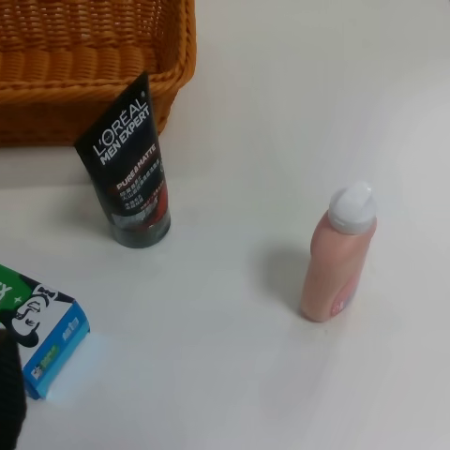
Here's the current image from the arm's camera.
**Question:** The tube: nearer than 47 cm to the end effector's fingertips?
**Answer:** Yes.

